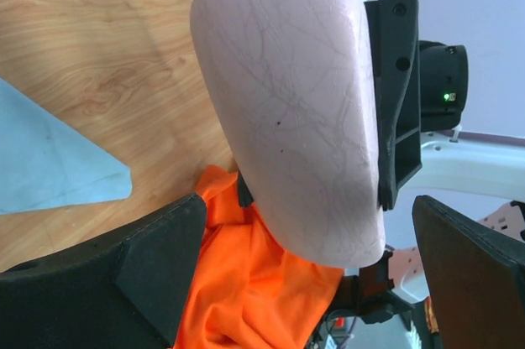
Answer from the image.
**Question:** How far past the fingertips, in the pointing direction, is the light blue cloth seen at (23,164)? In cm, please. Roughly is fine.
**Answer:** 7 cm.

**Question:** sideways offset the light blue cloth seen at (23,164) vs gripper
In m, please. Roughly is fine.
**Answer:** Left by 0.21 m.

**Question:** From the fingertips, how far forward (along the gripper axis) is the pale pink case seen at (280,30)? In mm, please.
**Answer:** 18 mm.

